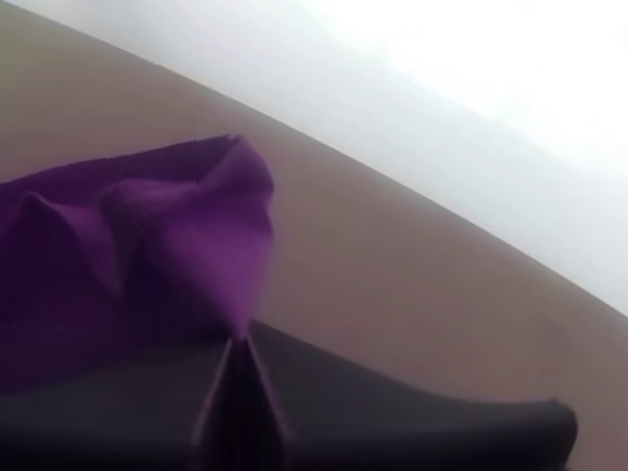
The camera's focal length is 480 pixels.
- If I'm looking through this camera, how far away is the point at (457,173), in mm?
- 626 millimeters or so.
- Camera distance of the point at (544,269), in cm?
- It's roughly 29.5 centimeters from the lens.
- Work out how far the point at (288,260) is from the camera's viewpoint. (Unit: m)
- It's 0.299 meters away.
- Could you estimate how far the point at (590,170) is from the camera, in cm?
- It's 49.2 centimeters away.
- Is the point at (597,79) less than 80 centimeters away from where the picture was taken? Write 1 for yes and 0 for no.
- 1
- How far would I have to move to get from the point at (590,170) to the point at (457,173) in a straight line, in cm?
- I'd say 18.8 centimeters.
